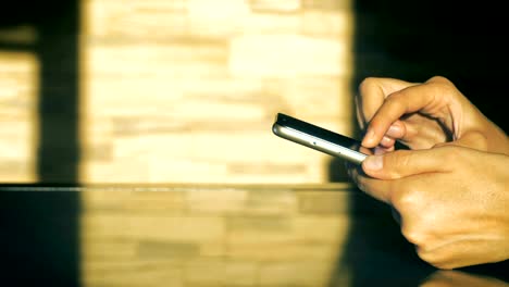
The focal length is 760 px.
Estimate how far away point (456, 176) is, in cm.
61.7
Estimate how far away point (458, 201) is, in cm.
61.7
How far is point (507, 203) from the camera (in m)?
0.61
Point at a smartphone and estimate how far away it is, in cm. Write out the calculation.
Pixel: (318, 138)
Edges: (274, 122), (367, 156)
Size in the image = sqrt((367 - 274)^2 + (156 - 122)^2) = 99 px
True size: about 8.8 cm
Distance from the camera = focal length * true size / size in the image = 760 * 8.8 / 99 = 67.6 cm
